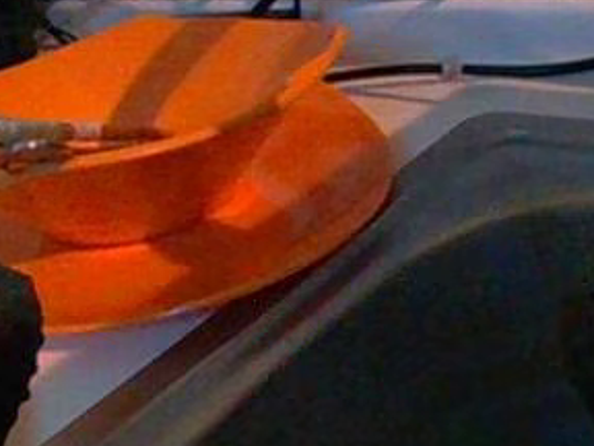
### Estimate depth: point (x=485, y=319). Measure in m.
Maybe 0.323 m.

### Range to point (x=128, y=188) in m?
The camera is 0.299 m from point (x=128, y=188).

### How far away from the viewer does point (x=196, y=263) sit in m?
About 0.311 m from the camera.

### distance from camera to point (x=592, y=290) in m?
It's roughly 0.103 m from the lens.

### Compute the depth of point (x=170, y=240) in camera coordinates. Measure in m.
The depth is 0.330 m.

